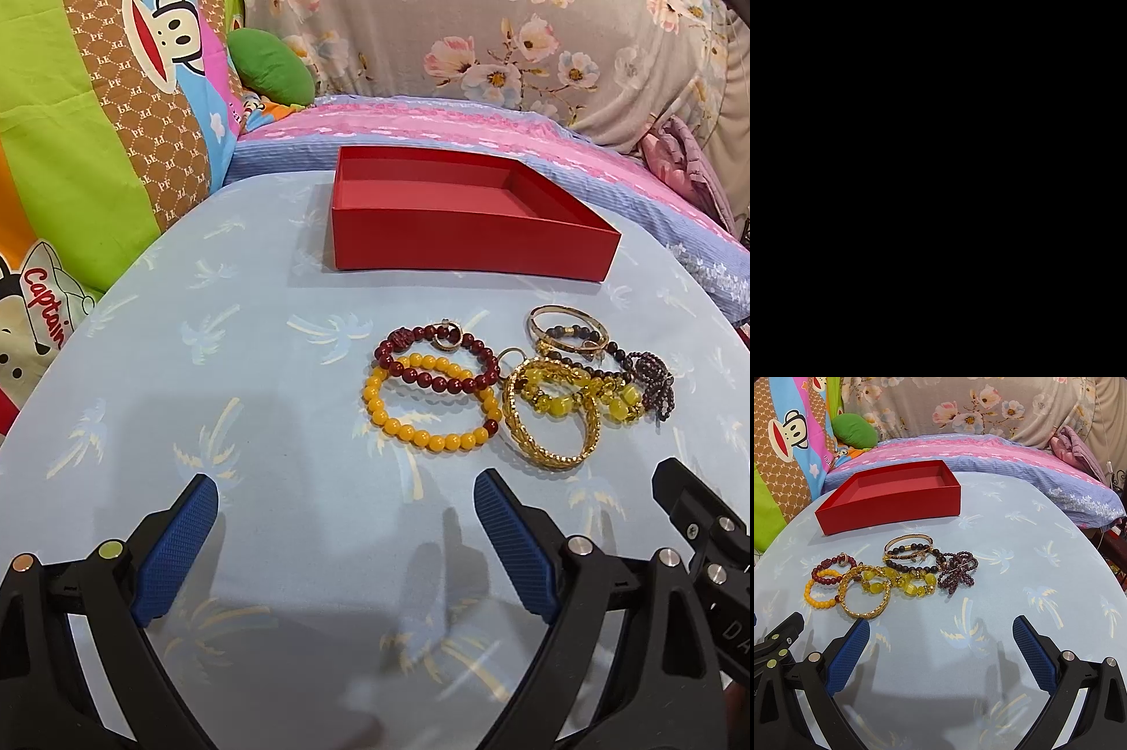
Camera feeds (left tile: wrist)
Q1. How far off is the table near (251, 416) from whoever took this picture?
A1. about 165 millimetres

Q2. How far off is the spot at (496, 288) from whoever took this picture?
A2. about 244 millimetres

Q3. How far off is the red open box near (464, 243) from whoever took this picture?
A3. about 238 millimetres

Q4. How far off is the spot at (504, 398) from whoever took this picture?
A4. about 163 millimetres

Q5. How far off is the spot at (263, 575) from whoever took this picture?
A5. about 115 millimetres

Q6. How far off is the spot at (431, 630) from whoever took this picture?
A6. about 104 millimetres

